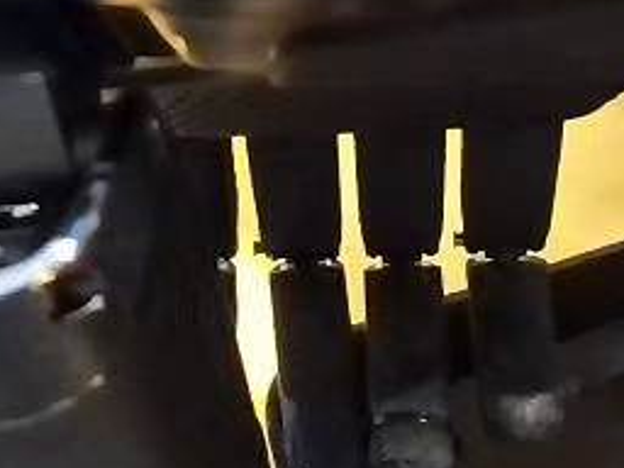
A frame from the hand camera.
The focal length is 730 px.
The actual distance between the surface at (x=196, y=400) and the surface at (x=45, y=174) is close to 21 millimetres.
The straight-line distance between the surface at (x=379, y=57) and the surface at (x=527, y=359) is 80 millimetres.
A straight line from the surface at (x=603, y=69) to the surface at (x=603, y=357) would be 138 millimetres long.
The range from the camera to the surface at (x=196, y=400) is 60 millimetres.
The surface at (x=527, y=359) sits 125 millimetres from the camera.
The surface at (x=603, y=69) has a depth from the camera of 66 millimetres.
